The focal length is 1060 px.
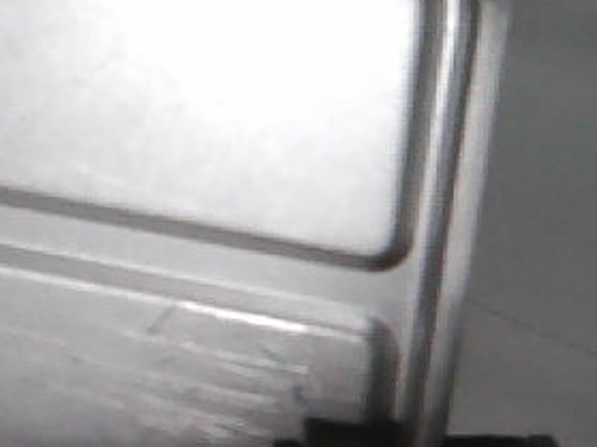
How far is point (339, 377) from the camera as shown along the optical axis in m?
0.13

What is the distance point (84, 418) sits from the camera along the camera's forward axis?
0.457ft

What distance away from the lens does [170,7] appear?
0.400 ft

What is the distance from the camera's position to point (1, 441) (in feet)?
0.47

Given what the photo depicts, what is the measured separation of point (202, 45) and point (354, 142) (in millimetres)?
20

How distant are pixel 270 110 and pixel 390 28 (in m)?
0.02

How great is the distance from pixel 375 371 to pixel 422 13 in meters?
0.04

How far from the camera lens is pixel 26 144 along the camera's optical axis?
135mm

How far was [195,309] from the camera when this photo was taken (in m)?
0.13

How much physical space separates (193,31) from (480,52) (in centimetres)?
3.3

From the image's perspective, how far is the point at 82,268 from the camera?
0.448ft

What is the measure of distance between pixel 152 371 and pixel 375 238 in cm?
3.6

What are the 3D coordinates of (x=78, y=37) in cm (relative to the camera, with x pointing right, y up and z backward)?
(-2.6, 2.2, -12.9)

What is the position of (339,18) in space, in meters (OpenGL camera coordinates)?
(0.004, 0.023, -0.116)

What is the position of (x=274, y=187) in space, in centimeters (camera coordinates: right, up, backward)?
(-0.3, 0.4, -12.4)

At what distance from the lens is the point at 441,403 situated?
0.381ft

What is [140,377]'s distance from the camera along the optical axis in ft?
0.45
